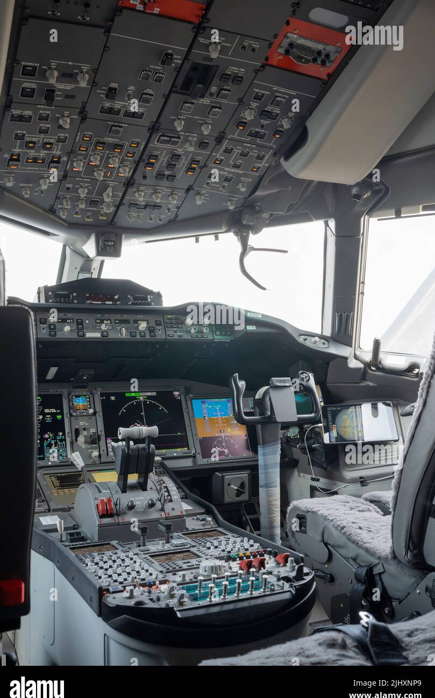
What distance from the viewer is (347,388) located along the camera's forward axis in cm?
354

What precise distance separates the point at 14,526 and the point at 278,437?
1.53 metres

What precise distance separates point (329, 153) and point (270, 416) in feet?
4.37

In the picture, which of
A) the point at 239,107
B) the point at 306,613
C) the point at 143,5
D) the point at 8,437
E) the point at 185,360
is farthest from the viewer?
the point at 185,360

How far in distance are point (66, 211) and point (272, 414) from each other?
5.14 feet

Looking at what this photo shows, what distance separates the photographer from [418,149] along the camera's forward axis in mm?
3204

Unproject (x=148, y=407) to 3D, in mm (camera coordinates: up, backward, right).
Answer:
(-311, -3212, -369)

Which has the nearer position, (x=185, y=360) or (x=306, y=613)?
(x=306, y=613)

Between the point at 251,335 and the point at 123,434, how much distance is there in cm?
98

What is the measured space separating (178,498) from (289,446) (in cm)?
94

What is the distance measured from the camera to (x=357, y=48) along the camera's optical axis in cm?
256

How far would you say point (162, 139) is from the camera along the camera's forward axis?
2771mm

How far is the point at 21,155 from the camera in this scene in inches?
108

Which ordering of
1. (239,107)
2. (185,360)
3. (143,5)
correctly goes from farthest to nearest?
1. (185,360)
2. (239,107)
3. (143,5)

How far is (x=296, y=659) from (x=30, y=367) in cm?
68

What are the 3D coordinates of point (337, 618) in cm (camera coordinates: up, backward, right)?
(-90, -203, 40)

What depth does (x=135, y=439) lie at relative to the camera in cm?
278

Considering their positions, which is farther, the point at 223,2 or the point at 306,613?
the point at 223,2

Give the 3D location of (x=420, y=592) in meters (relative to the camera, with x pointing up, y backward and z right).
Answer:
(-0.60, -1.50, 0.50)

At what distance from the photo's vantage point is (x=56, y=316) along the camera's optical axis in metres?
2.76

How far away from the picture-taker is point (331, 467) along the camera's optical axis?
3214mm

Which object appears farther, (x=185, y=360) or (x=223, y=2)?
(x=185, y=360)

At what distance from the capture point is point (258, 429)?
2.54 metres
